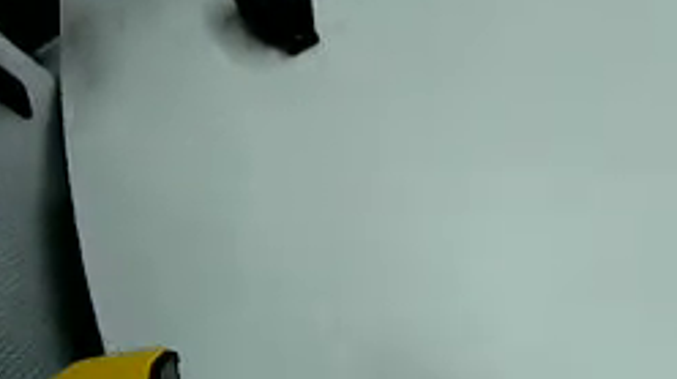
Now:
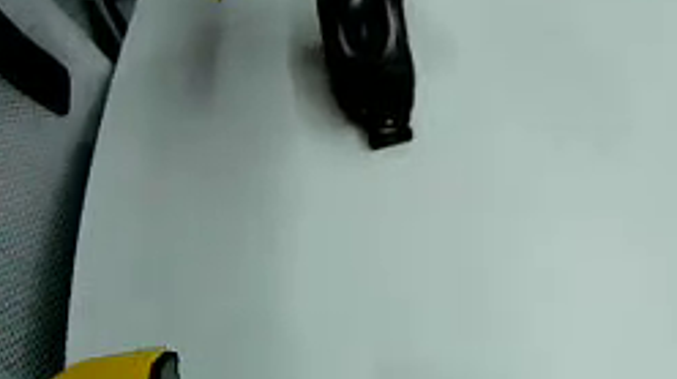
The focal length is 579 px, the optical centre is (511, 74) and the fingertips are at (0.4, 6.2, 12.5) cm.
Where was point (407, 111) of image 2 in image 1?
[311, 24]
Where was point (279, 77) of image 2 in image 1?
[203, 37]
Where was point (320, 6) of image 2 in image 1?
out of view
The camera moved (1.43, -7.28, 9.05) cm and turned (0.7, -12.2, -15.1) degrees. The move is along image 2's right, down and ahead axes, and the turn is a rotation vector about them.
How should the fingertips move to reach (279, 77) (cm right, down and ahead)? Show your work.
In image 1: (203, 37)
Lens distortion: too large to triangulate
Depth by eye: about 33.4 cm
Right of the camera: about -14.1 cm
Down from the camera: about 0.2 cm
From the fingertips = (right, down, depth) - fingertips = (-14.1, 0.2, 33.4) - (0.4, 6.2, 12.5) = (-14.5, -6.0, 20.9) cm
Between the fingers? no
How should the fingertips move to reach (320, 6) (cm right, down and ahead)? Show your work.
In image 1: out of view, so can't triangulate
Depth by eye: about 31.2 cm
Right of the camera: about -10.7 cm
Down from the camera: about -3.8 cm
From the fingertips = (right, down, depth) - fingertips = (-10.7, -3.8, 31.2) - (0.4, 6.2, 12.5) = (-11.1, -10.0, 18.7) cm
Between the fingers? no
